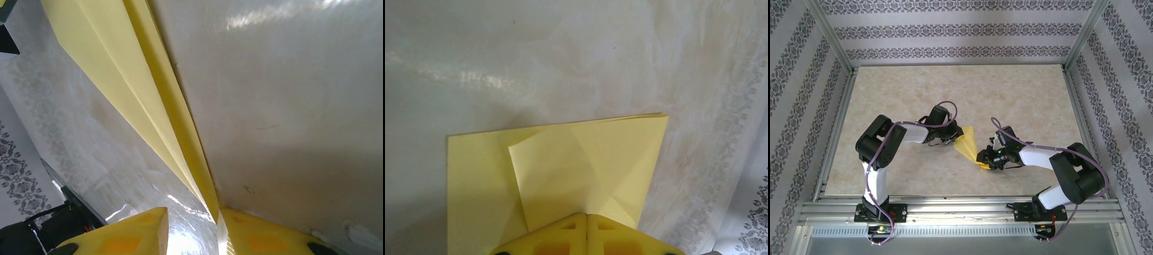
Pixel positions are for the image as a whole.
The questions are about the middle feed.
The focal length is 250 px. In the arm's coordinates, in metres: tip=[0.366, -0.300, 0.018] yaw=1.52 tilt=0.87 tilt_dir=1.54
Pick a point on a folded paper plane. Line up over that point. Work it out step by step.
Folded paper plane: pixel (576, 163)
Going straight down, the gripper lands at: (581, 223)
Offset right in the image ≈ -0.002 m
Offset up in the image ≈ 0.028 m
Image right, in the arm's axes = (cos(yaw), sin(yaw)) = (cos(1.52), sin(1.52)) = (0.051, 0.999)
Image up, in the arm's axes = (-sin(yaw), cos(yaw)) = (-0.999, 0.051)
Move = offset right × image right + offset up × image up = -0.002 × (0.051, 0.999) + 0.028 × (-0.999, 0.051) = (-0.028, -0.001) m
Goal = tip + move = (0.366, -0.300) + (-0.028, -0.001) = (0.338, -0.301) m
Distance to move = √((-0.028)² + (-0.001)²) = 0.028 m
Lined up before the move (within 0.02 m)? 0.028 ≥ 0.02, so no
